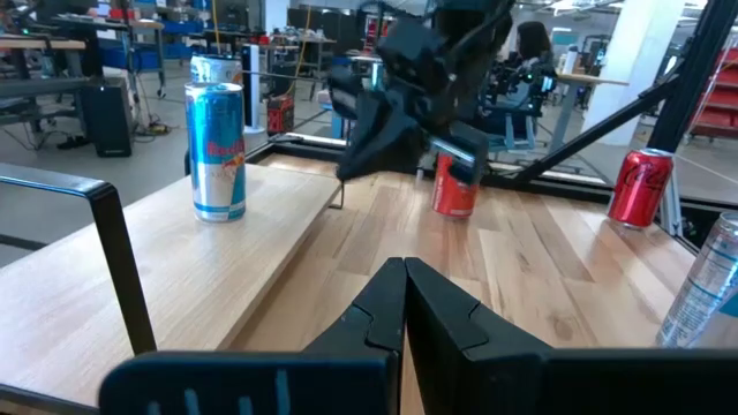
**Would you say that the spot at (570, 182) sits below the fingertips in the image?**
No.

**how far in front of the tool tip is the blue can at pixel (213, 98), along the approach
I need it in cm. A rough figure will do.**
That'd be 27 cm.

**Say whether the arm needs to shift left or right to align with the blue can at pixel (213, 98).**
Easy: left.

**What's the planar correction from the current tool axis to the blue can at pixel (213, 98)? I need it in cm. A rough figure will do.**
To center the blue can at pixel (213, 98) on the tool axis, the gripper moves 16 cm to the left and 4 cm up.

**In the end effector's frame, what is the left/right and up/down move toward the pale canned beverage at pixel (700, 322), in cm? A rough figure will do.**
Move 27 cm to the right and 14 cm down.

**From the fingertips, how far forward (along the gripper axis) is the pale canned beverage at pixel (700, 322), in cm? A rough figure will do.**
17 cm in the pointing direction.

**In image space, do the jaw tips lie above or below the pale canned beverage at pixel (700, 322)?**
The jaw tips appear above the pale canned beverage at pixel (700, 322) in the 2D image.

